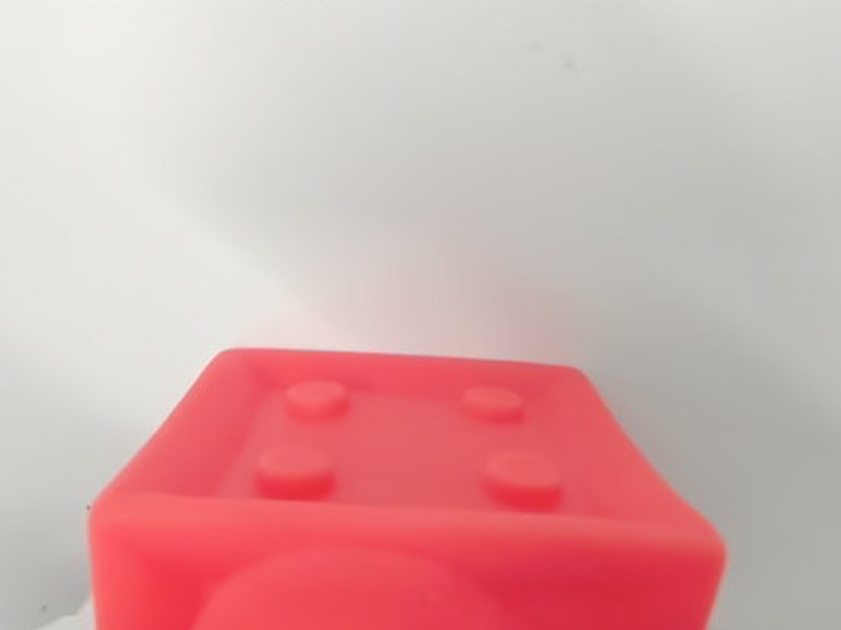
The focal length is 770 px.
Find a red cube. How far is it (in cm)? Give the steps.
Position in the image: (352, 543)
Endpoints: (92, 542), (720, 542)
Apparent size = 720 - 92 = 628 px
Physical size ≈ 5.5 cm
Distance from the camera = focal length · physical size / apparent size = 770 · 5.5 / 628 = 6.7 cm
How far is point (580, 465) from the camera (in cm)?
8.2
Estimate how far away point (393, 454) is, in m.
0.081
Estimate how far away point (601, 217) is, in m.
0.109
